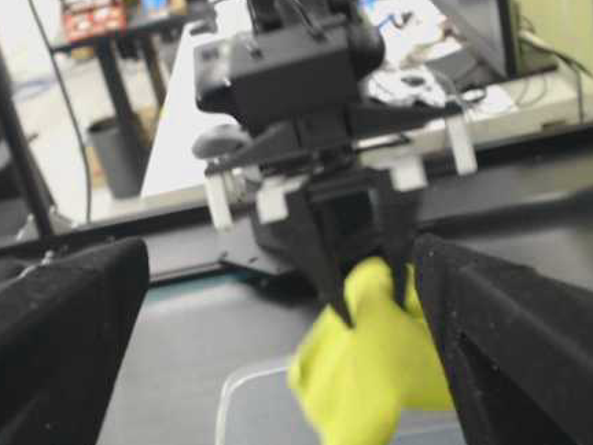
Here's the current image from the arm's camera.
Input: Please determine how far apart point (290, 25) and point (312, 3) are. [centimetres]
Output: About 1.8 centimetres.
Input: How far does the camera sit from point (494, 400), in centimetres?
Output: About 13.0 centimetres.
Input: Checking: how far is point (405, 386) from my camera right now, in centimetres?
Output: About 39.8 centimetres.
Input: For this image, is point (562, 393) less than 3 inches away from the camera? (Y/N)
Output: N.
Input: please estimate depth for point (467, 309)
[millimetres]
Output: About 137 millimetres.
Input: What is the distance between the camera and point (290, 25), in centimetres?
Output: About 48.3 centimetres.
